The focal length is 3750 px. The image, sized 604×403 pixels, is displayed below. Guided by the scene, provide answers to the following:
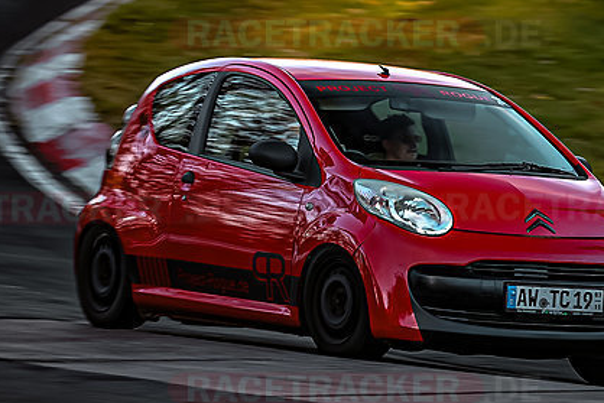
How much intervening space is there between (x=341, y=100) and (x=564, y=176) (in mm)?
1241

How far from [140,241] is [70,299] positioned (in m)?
2.52

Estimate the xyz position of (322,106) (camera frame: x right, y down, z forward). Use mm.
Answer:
(108, -494, 19429)

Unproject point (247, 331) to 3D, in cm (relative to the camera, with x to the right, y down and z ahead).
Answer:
(-32, 77, 2217)

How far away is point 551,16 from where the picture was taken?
39680mm

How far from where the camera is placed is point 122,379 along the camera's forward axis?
643 inches

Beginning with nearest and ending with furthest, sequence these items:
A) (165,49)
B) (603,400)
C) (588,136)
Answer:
(603,400) → (588,136) → (165,49)

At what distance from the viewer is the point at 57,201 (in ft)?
92.5

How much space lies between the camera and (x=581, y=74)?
1385 inches

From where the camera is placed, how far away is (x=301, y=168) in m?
19.0

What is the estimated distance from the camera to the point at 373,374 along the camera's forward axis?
16896 mm

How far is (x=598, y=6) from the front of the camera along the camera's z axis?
39955mm

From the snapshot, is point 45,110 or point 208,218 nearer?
point 208,218

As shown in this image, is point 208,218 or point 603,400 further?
point 208,218

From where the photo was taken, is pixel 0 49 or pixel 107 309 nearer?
pixel 107 309

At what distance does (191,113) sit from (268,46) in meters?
17.1

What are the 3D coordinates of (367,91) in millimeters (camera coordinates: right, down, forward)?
(347, -580, 19817)

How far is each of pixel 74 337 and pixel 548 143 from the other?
9.28 feet

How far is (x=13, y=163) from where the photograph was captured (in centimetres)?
3029

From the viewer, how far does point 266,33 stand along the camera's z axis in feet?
128

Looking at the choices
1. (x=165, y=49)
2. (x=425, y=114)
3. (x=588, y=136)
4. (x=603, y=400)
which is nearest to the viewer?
(x=603, y=400)

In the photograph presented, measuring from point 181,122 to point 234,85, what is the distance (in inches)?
23.4

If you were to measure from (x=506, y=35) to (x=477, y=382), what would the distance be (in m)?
21.7
